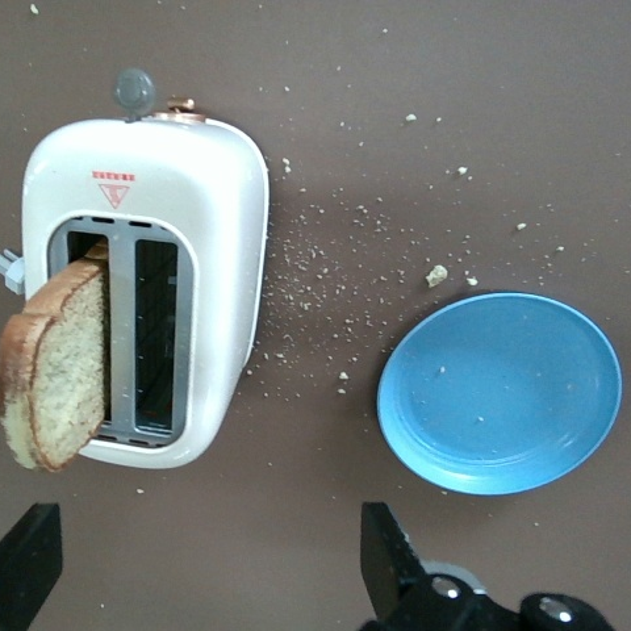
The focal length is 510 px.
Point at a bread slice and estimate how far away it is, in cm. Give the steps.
Position in the image: (51, 368)
Edge pixels: (51, 279), (51, 469)
Size in pixels = 469 − 279 = 190 px
Real size ≈ 10.4 cm
Distance = focal length × real size / size in pixels = 510 × 10.4 / 190 = 27.9 cm
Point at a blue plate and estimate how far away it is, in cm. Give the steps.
Position in the image: (498, 393)
Edge pixels: (379, 393), (621, 393)
Size in pixels = 621 − 379 = 242 px
Real size ≈ 19.5 cm
Distance = focal length × real size / size in pixels = 510 × 19.5 / 242 = 41.1 cm
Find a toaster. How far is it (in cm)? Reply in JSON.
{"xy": [168, 187], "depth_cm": 27.1}
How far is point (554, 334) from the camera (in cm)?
42.1
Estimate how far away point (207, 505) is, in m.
0.552
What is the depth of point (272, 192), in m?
0.423
